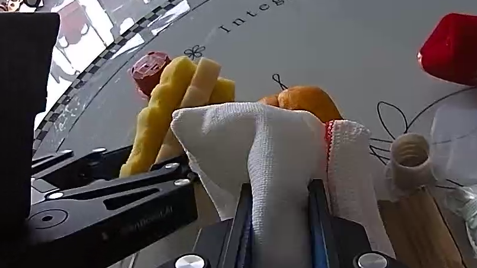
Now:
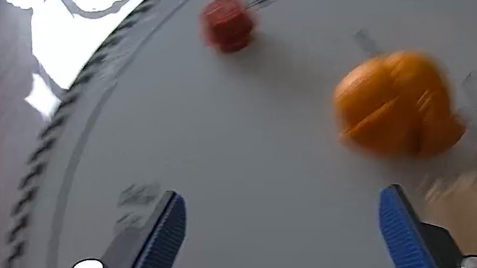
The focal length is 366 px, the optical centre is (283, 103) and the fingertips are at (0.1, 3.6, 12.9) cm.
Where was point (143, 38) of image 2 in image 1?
[91, 97]
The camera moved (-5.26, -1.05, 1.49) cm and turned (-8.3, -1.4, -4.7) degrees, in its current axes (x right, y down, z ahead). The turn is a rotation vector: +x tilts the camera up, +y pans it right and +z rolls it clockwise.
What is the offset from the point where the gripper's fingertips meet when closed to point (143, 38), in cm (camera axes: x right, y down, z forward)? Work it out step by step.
In image 1: (91, 97)
Lens distortion: too large to triangulate
Depth ≈ 31.0 cm
Right of the camera ≈ -12.6 cm
Down from the camera ≈ -5.9 cm
From the fingertips = (right, down, depth) - fingertips = (-12.6, -5.9, 31.0) - (0.1, 3.6, 12.9) = (-12.7, -9.5, 18.1) cm
Between the fingers? no
